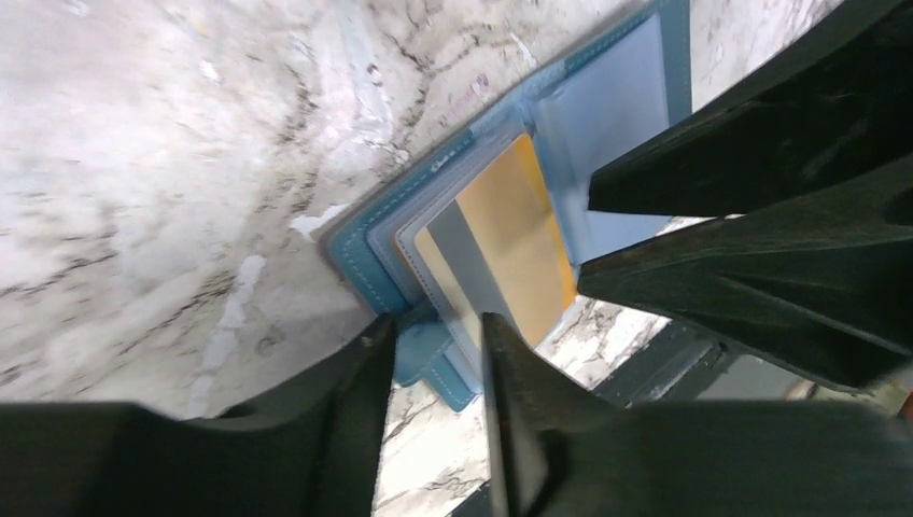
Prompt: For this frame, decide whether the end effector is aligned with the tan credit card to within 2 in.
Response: yes

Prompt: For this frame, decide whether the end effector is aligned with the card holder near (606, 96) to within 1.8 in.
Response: no

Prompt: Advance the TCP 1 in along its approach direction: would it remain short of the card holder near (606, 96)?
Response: yes

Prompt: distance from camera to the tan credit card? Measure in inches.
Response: 6.0

